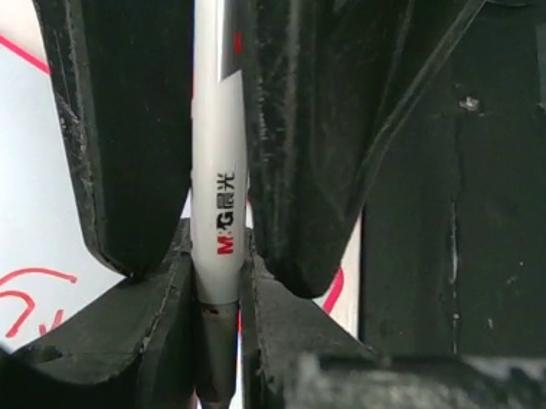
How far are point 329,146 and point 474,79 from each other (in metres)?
0.41

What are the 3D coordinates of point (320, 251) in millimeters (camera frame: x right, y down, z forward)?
(6, 6, 88)

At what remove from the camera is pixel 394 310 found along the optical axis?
1.406 ft

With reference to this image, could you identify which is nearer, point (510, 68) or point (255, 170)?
point (255, 170)

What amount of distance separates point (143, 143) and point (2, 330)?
242 millimetres

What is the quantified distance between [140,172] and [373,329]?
34.8 centimetres

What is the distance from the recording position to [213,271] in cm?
11.5

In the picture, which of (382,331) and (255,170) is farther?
(382,331)

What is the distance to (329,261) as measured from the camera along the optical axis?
0.297 feet

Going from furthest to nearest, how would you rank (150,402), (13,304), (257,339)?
1. (13,304)
2. (257,339)
3. (150,402)

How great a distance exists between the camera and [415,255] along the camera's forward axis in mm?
436

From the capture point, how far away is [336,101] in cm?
8.8

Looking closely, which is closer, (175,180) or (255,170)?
(255,170)

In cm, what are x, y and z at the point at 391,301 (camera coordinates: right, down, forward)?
(7.9, 6.5, 43.0)

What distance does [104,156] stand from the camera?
94 mm

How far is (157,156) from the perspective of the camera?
10.5 cm

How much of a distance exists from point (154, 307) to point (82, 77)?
0.04 meters

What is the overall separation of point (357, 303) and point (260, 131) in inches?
14.25

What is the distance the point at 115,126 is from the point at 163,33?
0.065 feet

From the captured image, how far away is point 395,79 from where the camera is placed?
10.3cm

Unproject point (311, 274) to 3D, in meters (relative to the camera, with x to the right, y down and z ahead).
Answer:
(0.005, 0.010, 0.088)

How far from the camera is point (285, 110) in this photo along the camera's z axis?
0.258 ft

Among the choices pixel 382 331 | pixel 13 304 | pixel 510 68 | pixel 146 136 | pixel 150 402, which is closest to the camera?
pixel 150 402
